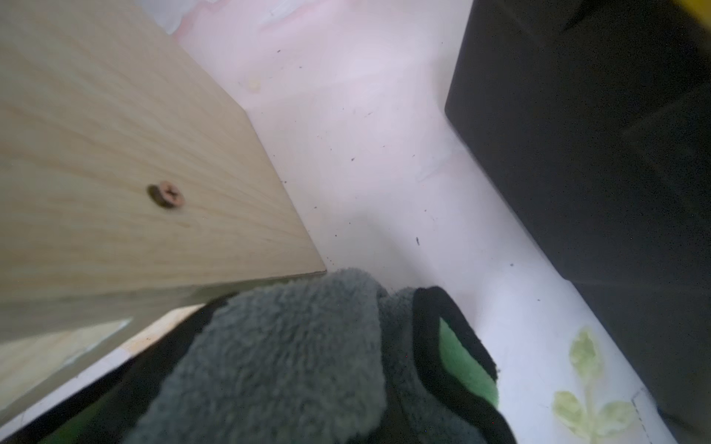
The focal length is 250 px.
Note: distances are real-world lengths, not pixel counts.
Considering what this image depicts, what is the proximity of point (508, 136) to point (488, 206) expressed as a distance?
5.4 cm

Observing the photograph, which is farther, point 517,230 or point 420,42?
point 420,42

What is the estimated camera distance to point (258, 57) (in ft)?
0.733

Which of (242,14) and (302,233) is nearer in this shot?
(302,233)

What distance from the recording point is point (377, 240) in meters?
0.177

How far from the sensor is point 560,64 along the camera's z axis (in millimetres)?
80

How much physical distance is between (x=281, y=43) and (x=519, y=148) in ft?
0.690

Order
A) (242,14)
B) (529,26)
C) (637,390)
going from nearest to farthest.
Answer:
1. (529,26)
2. (637,390)
3. (242,14)

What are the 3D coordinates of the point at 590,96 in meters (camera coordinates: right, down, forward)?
(0.073, -0.035, 0.076)

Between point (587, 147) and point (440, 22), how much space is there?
17.3 cm

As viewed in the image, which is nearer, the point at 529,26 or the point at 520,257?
the point at 529,26

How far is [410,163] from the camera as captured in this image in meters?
0.184

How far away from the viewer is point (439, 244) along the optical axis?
17.0cm

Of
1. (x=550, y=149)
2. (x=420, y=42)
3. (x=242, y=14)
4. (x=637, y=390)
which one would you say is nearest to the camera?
(x=550, y=149)

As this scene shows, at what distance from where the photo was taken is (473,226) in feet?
0.553

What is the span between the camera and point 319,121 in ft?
0.663

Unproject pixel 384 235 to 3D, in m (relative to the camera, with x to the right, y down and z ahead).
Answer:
(0.023, 0.010, 0.177)

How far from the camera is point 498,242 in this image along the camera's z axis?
16.4cm

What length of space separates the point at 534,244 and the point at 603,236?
5.9cm

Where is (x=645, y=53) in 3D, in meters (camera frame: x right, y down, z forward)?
(0.069, -0.037, 0.059)

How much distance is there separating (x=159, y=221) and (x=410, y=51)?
0.695 ft

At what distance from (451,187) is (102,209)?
0.176 metres

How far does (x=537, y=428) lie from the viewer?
0.142 metres
